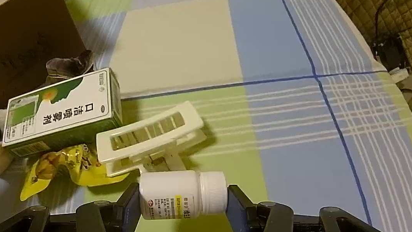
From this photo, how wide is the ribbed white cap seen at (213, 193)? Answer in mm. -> around 12 millimeters
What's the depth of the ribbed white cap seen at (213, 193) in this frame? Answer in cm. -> around 13.5 centimeters
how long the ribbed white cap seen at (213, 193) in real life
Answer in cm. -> around 2.1 centimeters
